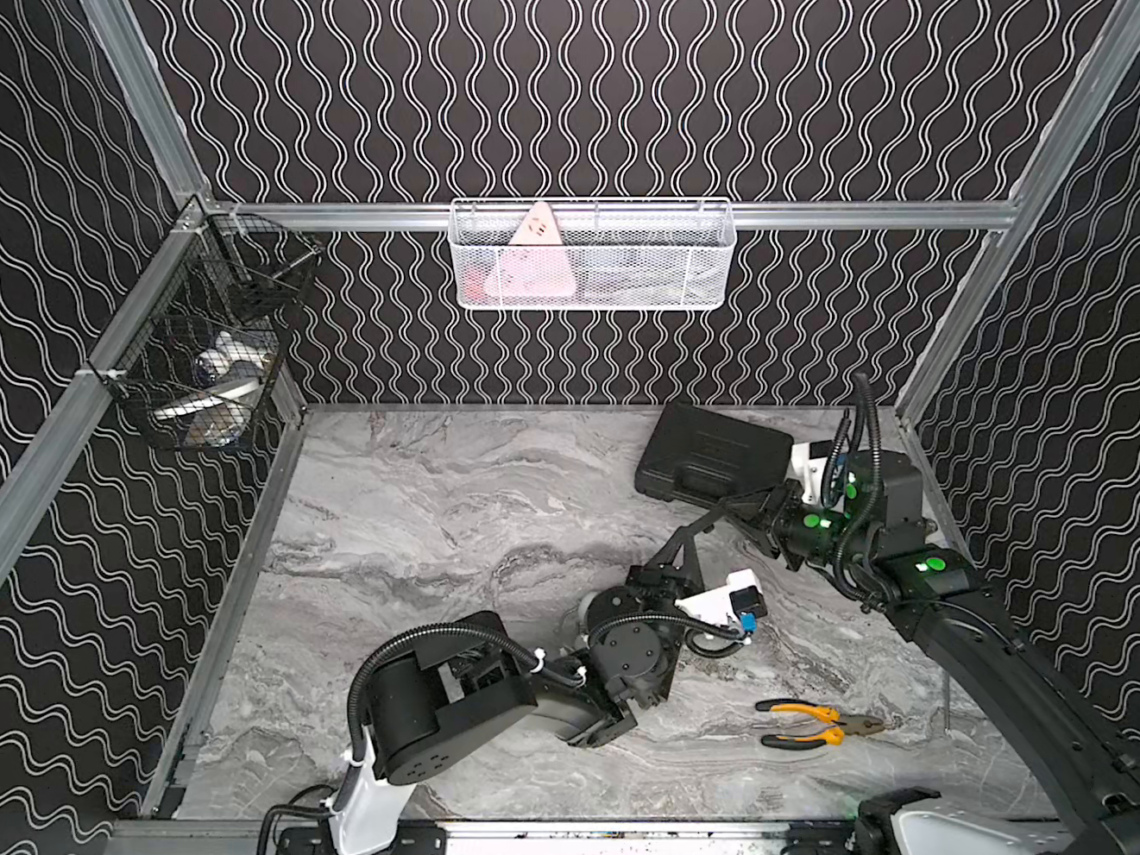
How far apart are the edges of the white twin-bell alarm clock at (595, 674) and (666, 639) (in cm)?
7.7
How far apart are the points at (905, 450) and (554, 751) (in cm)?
83.2
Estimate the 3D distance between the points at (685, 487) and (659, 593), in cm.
38.3
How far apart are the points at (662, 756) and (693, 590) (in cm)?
26.0
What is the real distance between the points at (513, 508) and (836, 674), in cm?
55.4
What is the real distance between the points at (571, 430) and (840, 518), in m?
0.611
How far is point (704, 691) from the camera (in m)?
0.894
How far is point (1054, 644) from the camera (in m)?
0.883
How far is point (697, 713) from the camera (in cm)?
87.4
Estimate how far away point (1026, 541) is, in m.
0.938
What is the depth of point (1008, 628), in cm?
51.7
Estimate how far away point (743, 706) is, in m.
0.882
